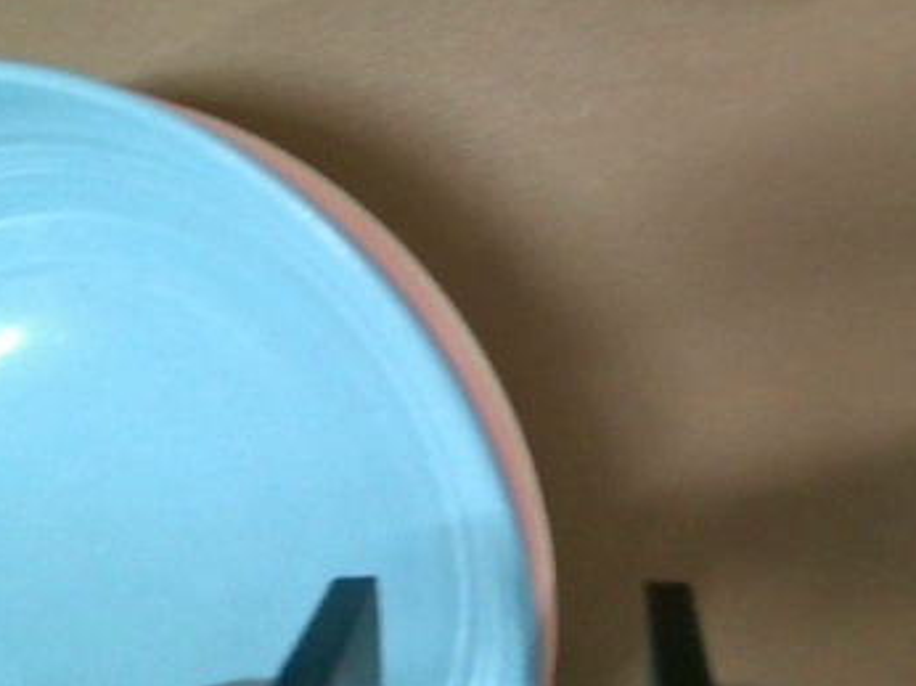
Tell me if the blue plate @ (75, 422) is further right than the fingers. (yes/no) -> No
What's the left-right and up-down distance between where the gripper is pointing and the pink plate @ (522, 504)? Answer in a sentence. -> Pointing the fingers straight at the pink plate @ (522, 504) calls for a shift of 0.0 cm to the right and 1.6 cm up.
Compute the distance along the gripper's forward axis from the finger tips to the pink plate @ (522, 504). Answer in a sentence. -> The gripper's remaining advance to be level with the pink plate @ (522, 504) is 2.0 cm.
How far up or down in the gripper frame must the TCP shift to be aligned with the blue plate @ (75, 422)? Answer in a sentence. -> In the end effector frame, the vertical misalignment between the approach axis and the blue plate @ (75, 422) is 2.1 cm up.
